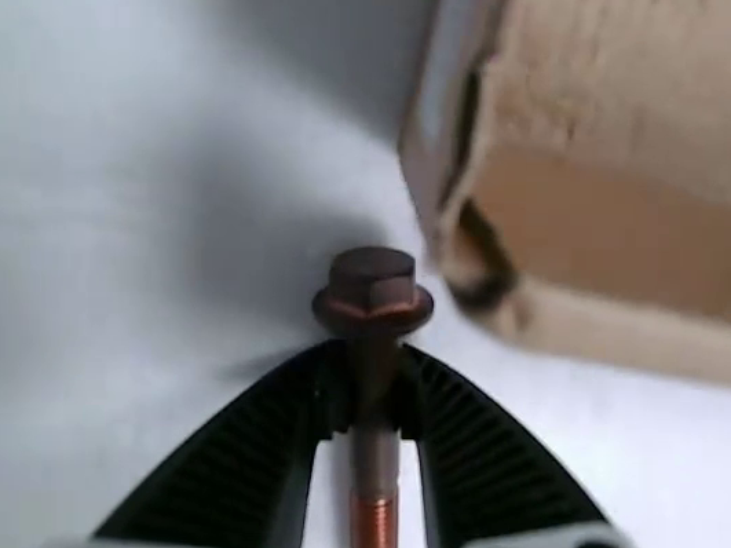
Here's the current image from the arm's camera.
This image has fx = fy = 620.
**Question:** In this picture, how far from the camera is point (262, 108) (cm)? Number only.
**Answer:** 10.9

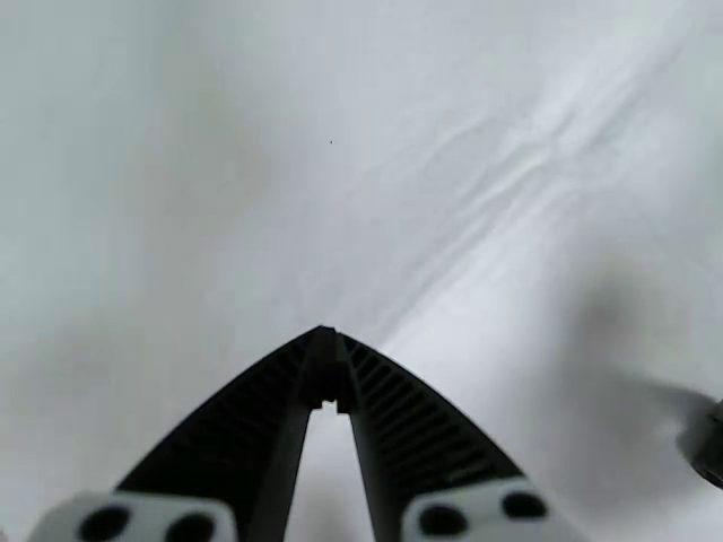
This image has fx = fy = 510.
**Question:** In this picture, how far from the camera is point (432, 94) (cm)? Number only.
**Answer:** 25.9

